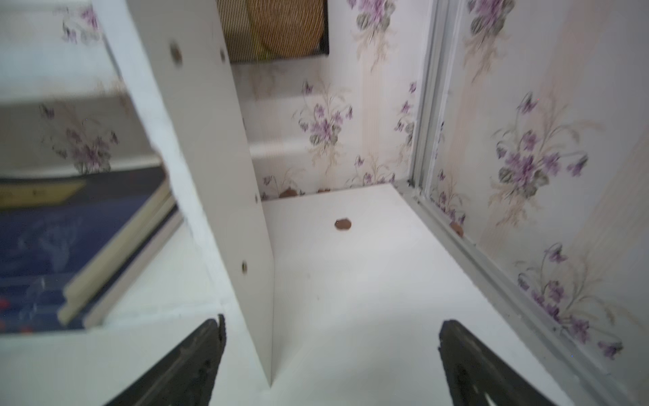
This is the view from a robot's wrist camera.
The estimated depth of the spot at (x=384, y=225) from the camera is 0.40 m.
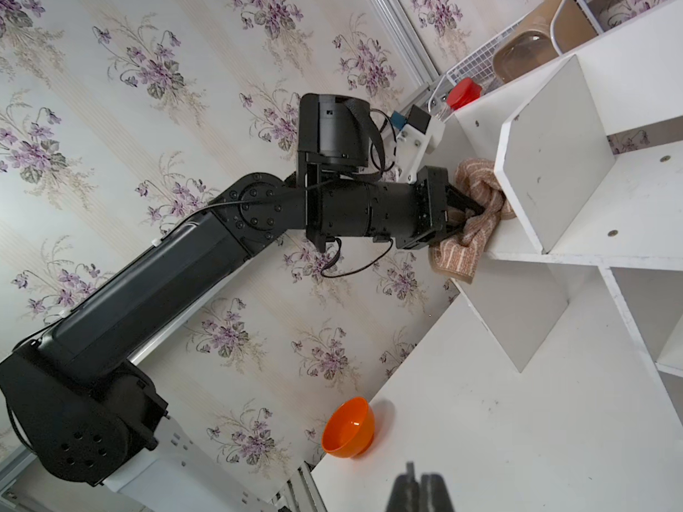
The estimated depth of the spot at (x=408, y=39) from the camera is 0.81 m.
